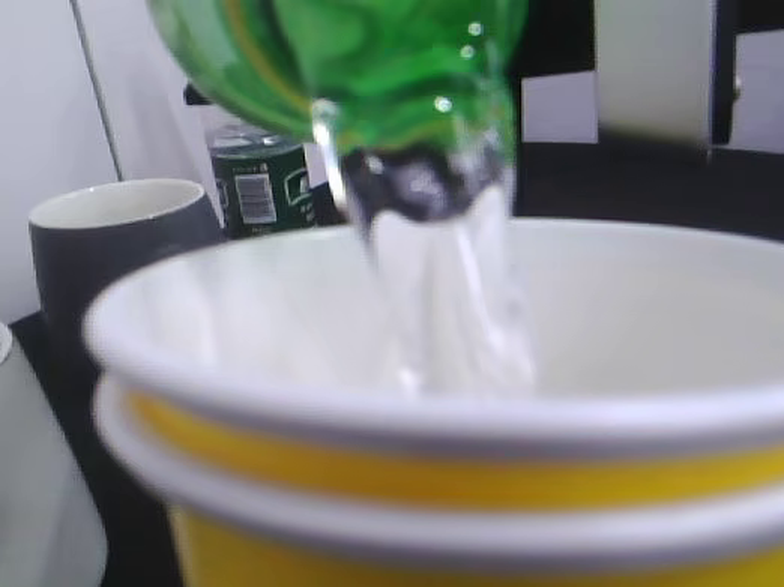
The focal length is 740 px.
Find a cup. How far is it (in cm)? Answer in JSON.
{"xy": [98, 233], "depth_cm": 32.1}
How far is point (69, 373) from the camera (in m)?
0.353
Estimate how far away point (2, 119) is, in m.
0.410
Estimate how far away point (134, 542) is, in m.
0.253
